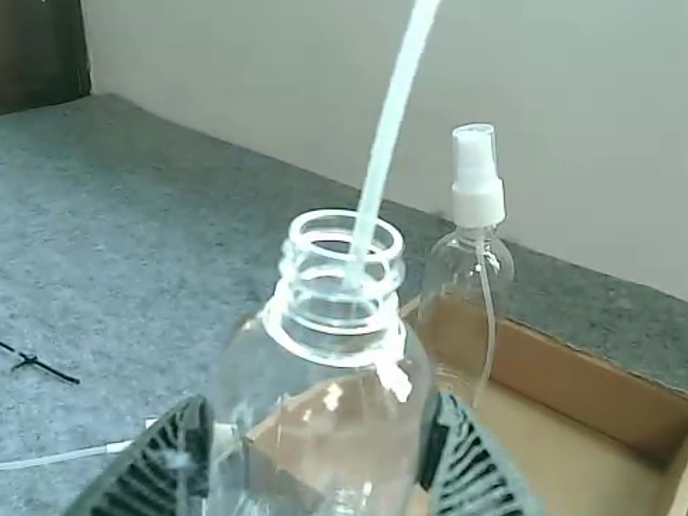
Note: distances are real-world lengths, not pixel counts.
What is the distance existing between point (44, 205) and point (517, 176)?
0.367 m

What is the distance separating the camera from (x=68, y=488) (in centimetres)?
27.4

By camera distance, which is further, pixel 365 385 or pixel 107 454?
pixel 107 454

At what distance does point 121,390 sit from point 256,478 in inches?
9.57

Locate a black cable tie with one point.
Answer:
[20,360]

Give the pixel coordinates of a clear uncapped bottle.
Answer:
(328, 333)

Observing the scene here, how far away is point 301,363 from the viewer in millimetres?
108

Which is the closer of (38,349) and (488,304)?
(488,304)

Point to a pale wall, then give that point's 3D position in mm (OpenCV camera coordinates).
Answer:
(604, 79), at (170, -117, 425)

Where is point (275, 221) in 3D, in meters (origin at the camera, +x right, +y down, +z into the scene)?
(-0.055, -0.029, 0.505)

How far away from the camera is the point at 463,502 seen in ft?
0.308

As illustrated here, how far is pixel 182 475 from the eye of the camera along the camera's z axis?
0.328 feet

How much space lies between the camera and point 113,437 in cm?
30.1

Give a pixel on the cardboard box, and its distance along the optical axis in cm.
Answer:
[666, 437], 30.4 cm

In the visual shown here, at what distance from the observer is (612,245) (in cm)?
46.0

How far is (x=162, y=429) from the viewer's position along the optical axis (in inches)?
4.18

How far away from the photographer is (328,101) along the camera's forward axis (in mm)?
559

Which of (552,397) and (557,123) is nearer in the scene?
(552,397)

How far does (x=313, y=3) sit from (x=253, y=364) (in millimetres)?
478

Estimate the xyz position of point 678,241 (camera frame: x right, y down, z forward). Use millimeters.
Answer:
(226, -11, 434)

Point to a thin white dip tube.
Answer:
[396, 92]

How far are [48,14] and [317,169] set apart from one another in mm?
336
